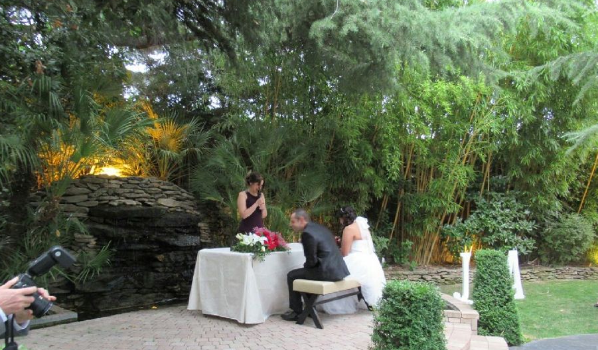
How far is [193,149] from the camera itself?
917 cm

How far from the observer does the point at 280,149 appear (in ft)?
24.8

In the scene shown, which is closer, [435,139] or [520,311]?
[520,311]

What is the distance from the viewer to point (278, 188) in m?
7.42

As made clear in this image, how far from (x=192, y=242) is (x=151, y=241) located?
0.71 meters

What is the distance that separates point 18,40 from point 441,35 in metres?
4.16

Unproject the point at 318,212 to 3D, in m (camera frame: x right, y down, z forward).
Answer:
(0.31, 0.60, 7.54)

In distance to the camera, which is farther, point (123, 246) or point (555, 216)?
point (555, 216)

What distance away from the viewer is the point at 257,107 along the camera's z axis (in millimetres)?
8045

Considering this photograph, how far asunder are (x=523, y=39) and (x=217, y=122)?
6196 millimetres

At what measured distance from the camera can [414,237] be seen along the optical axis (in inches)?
352

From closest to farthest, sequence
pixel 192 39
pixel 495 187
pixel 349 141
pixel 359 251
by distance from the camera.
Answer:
pixel 359 251
pixel 192 39
pixel 349 141
pixel 495 187

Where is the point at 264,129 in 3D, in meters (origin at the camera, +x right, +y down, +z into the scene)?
(-0.54, -0.71, 7.31)

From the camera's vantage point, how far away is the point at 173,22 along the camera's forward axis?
5.58m

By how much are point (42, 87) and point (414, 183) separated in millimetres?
6322

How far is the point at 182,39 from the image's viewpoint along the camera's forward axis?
6.05 meters

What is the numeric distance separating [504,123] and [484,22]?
122 inches

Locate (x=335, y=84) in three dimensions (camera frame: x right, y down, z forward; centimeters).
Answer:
(58, -142, 735)

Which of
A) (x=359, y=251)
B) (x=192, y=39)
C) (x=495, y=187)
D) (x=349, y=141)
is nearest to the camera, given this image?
(x=359, y=251)

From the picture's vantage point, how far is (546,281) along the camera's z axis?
370 inches

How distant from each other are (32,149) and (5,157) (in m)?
0.79

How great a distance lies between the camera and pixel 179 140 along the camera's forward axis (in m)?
9.09

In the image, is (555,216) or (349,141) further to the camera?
(555,216)
